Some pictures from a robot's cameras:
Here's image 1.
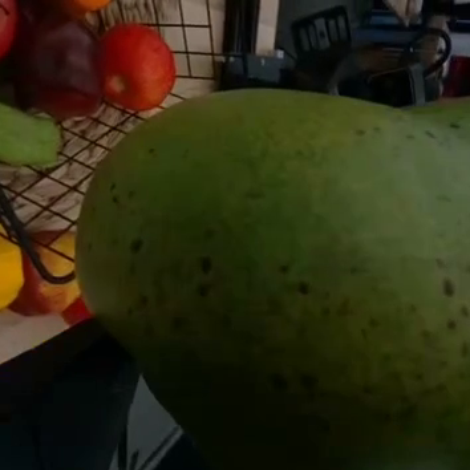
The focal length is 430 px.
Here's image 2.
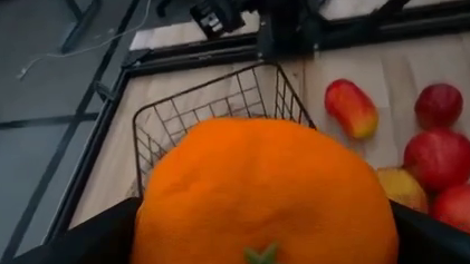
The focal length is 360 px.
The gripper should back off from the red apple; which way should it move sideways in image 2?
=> Left
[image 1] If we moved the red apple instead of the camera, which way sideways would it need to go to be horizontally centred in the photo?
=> Right
